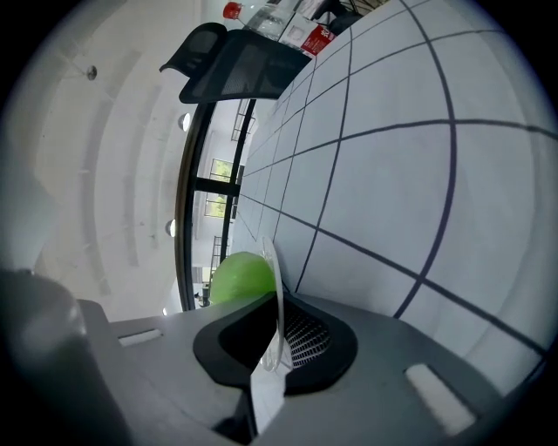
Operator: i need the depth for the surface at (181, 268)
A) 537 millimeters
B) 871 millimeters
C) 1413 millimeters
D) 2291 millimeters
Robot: A
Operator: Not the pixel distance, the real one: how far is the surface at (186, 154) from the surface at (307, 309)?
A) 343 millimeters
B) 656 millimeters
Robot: B
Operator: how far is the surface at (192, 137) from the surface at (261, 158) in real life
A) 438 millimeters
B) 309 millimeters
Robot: A
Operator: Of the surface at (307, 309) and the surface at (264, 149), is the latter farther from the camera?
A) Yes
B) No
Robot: A
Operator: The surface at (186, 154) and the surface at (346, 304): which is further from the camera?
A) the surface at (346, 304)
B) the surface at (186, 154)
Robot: B
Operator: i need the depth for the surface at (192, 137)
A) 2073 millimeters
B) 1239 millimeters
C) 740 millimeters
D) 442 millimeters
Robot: D
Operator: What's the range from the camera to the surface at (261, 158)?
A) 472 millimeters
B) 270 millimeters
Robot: B
